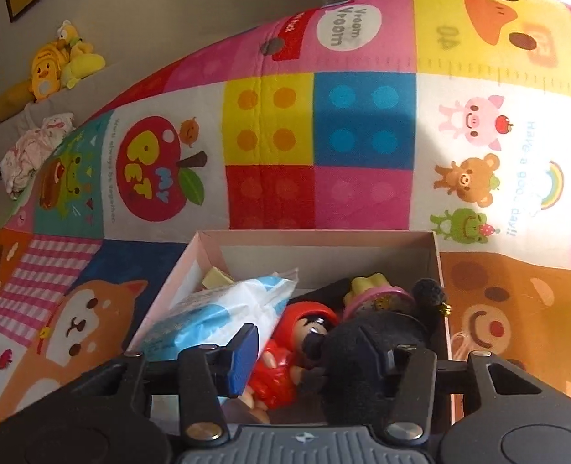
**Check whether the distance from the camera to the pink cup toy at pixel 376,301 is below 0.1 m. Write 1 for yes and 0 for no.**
0

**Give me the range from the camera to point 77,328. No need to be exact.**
0.32 m

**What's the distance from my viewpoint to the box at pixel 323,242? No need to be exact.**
0.27 m

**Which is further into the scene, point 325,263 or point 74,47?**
Point 74,47

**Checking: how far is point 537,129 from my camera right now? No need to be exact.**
0.26 m

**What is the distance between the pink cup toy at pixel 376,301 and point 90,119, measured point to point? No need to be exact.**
0.53 m

